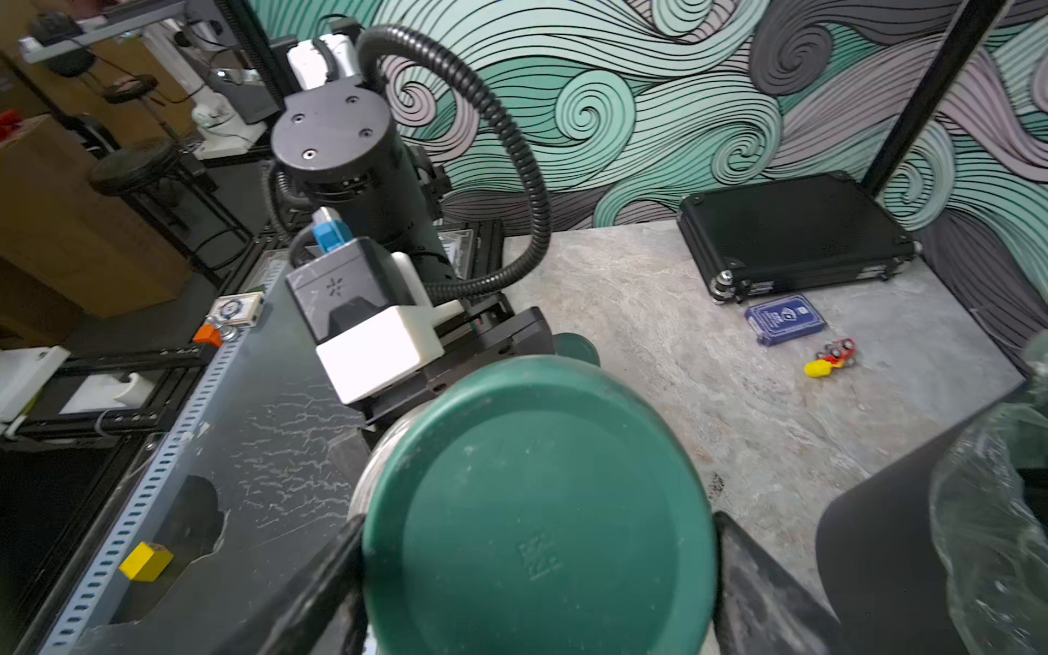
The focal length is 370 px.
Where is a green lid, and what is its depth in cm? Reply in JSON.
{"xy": [540, 524], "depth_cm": 7.7}
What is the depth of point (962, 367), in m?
0.503
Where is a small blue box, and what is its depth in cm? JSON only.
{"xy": [784, 319], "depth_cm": 55.3}
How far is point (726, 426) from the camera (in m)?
0.490
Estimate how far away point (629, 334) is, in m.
0.589
